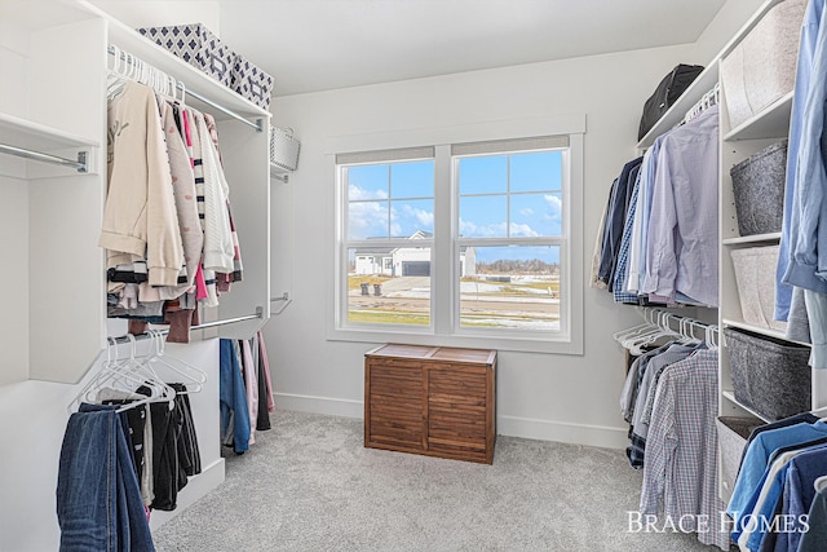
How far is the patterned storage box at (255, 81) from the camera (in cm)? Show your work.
Edge pixels: (234, 53), (267, 110)
Physical size ≈ 31.1 cm
Apparent size = sqrt((267 - 234)^2 + (110 - 53)^2) = 66 px
Focal length ≈ 430 px
Depth = focal length * physical size / apparent size = 430 * 31.1 / 66 = 202.6 cm
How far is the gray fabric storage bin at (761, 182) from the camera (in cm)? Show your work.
Edge pixels: (766, 147), (766, 233)
Physical size ≈ 27.4 cm
Apparent size = 233 - 147 = 86 px
Depth = focal length * physical size / apparent size = 430 * 27.4 / 86 = 137.0 cm
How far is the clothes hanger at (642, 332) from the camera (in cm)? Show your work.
Edge pixels: (624, 348), (653, 323)
Physical size ≈ 23.8 cm
Apparent size = sqrt((653 - 624)^2 + (348 - 323)^2) = 38 px
Depth = focal length * physical size / apparent size = 430 * 23.8 / 38 = 269.3 cm
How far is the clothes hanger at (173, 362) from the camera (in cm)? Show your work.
Edge pixels: (146, 333), (202, 390)
Physical size ≈ 37.8 cm
Apparent size = sqrt((202 - 146)^2 + (390 - 333)^2) = 80 px
Depth = focal length * physical size / apparent size = 430 * 37.8 / 80 = 203.2 cm
